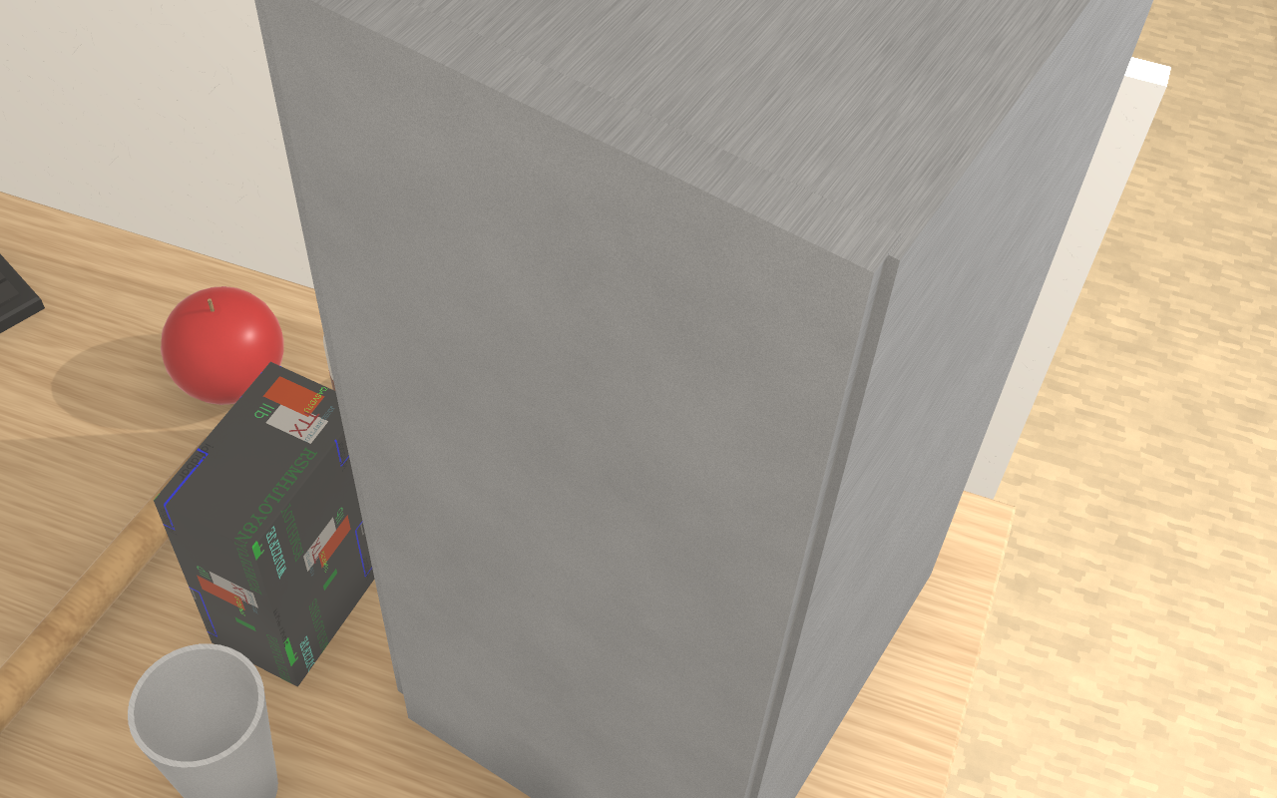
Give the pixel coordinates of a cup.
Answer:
(205, 722)

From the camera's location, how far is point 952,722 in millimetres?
887

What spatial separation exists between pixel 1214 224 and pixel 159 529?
185.7 centimetres

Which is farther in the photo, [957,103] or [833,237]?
[957,103]

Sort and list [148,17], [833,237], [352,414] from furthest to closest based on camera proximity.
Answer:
1. [148,17]
2. [352,414]
3. [833,237]

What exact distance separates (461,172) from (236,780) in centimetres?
43.7

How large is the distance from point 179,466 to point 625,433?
519 millimetres

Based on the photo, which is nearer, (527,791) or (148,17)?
(527,791)

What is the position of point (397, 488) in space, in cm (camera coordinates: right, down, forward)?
(-10.5, 3.9, 65.7)

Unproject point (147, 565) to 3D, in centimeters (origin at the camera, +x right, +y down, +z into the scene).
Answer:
(-30.4, 10.3, 93.0)

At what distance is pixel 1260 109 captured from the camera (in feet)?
8.12

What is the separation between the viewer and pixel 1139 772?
69.89 inches

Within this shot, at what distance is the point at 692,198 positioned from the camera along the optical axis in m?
0.41

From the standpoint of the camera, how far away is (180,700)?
2.620ft

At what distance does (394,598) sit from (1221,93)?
214.0cm

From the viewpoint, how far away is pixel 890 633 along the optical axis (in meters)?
0.89

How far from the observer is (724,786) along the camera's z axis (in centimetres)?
68.1

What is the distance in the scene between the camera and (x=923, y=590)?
940 mm
